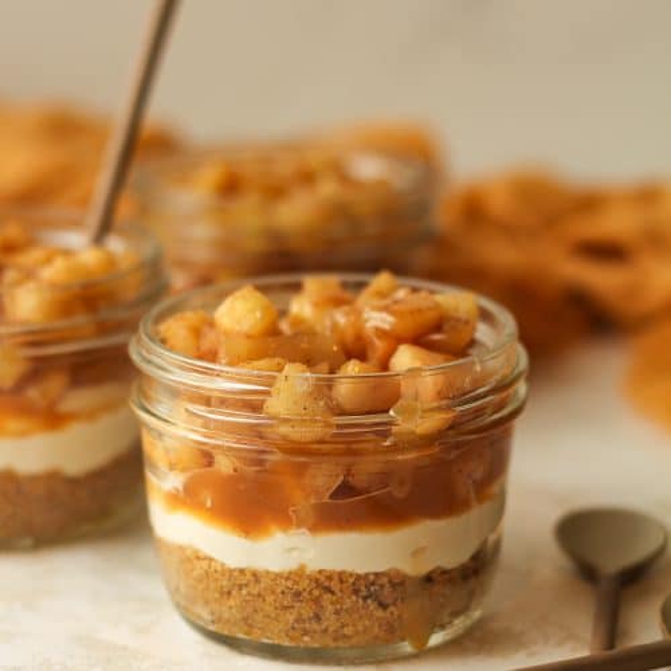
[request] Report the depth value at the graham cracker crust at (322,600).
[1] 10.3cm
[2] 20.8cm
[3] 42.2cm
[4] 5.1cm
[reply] [3]
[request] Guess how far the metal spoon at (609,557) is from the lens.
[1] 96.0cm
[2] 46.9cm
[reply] [2]
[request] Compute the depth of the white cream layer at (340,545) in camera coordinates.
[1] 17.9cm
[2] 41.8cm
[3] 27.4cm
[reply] [2]
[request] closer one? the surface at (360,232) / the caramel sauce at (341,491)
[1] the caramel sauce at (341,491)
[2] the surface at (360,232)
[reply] [1]
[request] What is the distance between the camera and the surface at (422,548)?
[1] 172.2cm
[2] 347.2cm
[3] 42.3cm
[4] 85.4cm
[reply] [3]
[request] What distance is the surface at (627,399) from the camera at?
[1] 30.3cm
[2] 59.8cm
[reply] [2]
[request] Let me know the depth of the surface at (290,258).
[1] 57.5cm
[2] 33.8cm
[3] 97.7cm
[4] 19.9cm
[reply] [1]
